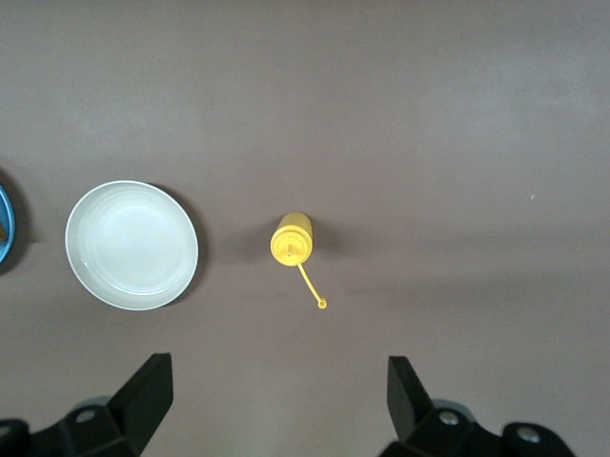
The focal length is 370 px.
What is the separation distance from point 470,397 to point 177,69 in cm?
68.4

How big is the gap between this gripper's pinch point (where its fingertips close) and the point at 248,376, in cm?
48.5

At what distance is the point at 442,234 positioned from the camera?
0.555 m

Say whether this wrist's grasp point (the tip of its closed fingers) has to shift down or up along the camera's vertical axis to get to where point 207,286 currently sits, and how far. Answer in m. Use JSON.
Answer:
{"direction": "down", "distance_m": 0.028}

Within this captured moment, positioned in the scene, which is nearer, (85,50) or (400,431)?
(400,431)

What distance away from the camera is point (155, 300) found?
1.847 feet

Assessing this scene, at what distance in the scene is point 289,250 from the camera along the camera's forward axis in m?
0.410

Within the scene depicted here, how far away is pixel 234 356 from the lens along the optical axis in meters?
0.599

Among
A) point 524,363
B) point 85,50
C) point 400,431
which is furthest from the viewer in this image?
point 524,363

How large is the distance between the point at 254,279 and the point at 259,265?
0.082ft

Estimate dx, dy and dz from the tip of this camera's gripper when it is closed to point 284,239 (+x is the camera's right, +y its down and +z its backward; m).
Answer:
(-0.014, -0.049, -0.246)

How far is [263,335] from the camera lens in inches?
23.26

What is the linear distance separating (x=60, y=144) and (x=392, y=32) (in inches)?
19.88

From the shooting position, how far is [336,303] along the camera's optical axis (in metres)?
0.578

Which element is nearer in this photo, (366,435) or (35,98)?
(35,98)

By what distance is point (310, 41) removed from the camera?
0.508 m

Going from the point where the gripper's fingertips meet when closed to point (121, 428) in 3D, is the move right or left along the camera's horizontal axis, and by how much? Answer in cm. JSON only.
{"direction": "left", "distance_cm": 4.6}

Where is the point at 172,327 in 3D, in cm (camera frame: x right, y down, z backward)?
(-21.8, 15.8, -59.2)

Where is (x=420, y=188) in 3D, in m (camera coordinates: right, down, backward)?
(0.167, -0.062, -0.543)

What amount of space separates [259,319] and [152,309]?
173 millimetres

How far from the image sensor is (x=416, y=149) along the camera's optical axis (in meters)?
0.533

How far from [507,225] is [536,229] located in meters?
0.044

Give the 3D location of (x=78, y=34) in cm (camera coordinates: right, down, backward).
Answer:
(-32.1, -27.4, -51.2)

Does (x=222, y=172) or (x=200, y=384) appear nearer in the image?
(x=222, y=172)

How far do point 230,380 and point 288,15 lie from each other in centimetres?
56.3

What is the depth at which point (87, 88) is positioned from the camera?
0.526m

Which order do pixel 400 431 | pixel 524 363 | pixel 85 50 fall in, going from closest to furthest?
pixel 400 431
pixel 85 50
pixel 524 363
